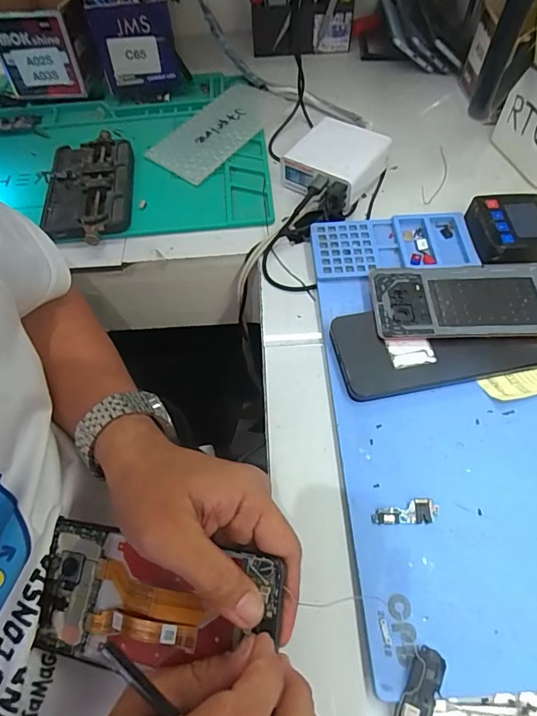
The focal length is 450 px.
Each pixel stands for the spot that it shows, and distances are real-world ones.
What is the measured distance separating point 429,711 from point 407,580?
2.59 inches

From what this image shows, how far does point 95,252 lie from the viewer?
1.531ft

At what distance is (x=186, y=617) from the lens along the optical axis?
255 mm

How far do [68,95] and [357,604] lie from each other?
673 millimetres

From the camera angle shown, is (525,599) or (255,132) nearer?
(525,599)

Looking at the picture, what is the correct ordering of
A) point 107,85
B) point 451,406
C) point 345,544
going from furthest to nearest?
point 107,85 → point 451,406 → point 345,544

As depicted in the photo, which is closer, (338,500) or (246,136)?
(338,500)

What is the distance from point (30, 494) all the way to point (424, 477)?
272 millimetres

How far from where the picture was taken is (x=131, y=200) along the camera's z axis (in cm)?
49.3

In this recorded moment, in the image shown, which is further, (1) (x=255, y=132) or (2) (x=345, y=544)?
(1) (x=255, y=132)

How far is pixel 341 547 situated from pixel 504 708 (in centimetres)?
12.2

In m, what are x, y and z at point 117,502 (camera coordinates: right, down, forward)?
(-0.087, 0.083, 0.258)

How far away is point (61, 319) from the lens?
0.365m

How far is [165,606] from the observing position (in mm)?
257

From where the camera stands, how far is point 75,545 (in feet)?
0.944

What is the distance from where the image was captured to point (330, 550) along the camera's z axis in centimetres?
30.5

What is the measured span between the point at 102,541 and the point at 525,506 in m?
0.286

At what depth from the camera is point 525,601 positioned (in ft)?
0.913

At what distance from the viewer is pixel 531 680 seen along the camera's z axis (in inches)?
10.16

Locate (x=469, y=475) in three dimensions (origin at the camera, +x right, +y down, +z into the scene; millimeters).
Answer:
(145, 85, 322)

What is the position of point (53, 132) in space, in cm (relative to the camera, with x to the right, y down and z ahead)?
(-27.8, -29.2, 57.7)

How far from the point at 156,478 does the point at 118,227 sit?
30.8 cm

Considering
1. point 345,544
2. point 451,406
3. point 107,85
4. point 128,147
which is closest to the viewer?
point 345,544
